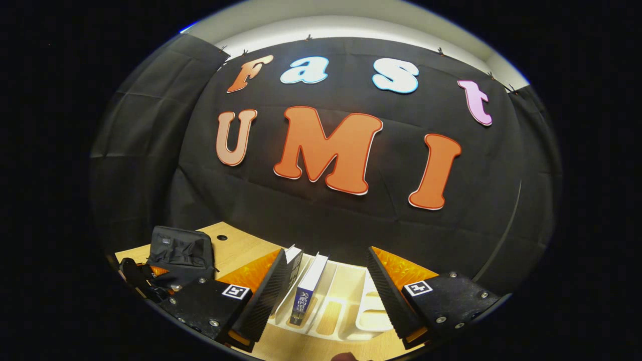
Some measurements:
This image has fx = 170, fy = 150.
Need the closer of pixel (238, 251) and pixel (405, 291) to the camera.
Should be pixel (405, 291).
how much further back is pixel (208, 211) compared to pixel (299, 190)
About 7.9 inches.
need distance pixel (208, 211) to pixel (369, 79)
Around 44.5 inches.
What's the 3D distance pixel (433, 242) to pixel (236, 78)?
Around 52.5 inches, point to point.
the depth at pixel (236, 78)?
Looks like 24.6 inches.
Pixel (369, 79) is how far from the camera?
18.1 inches from the camera.
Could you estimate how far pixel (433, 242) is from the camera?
Maybe 18.9 inches.
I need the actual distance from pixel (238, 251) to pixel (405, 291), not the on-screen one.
Roughly 27.0 inches.
